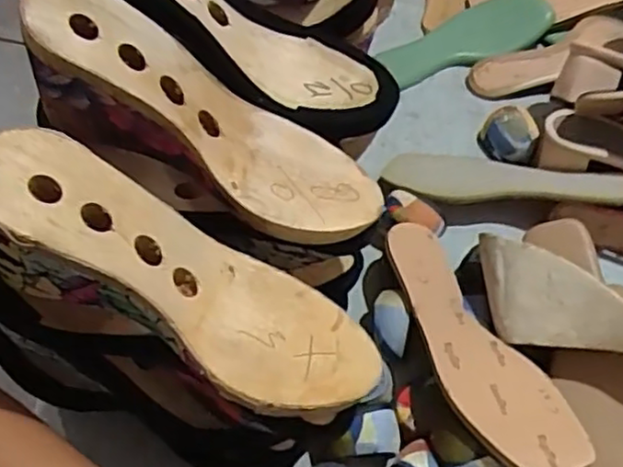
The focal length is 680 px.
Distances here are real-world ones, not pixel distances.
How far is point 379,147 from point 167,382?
1.219ft

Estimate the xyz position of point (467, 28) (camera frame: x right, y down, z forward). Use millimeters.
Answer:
(184, -243, 811)

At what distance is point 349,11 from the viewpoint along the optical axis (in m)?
0.514

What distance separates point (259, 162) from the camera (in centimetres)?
43.0

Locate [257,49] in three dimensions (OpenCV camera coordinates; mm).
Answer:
(-38, -128, 468)

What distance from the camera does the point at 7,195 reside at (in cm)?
30.4

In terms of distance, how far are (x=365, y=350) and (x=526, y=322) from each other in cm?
21.5

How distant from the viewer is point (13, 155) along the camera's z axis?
31.4cm

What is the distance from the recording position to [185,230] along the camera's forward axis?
0.369m

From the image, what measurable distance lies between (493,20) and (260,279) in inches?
21.66

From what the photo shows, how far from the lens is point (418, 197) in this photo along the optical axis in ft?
2.133

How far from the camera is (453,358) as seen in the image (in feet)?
1.756

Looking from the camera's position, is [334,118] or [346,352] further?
[334,118]

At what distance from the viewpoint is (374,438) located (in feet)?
1.725

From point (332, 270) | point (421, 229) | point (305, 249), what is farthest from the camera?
point (421, 229)

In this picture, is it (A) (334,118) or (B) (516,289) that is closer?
(A) (334,118)

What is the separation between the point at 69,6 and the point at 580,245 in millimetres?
461

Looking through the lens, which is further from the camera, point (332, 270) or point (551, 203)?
point (551, 203)

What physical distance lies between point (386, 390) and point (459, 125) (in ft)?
1.109

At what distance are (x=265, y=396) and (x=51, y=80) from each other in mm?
202

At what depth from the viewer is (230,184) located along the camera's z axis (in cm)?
40.8

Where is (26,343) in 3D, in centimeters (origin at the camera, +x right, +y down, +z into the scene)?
(-18.8, 7.2, 43.6)

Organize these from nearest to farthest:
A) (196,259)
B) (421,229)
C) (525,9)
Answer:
(196,259) → (421,229) → (525,9)
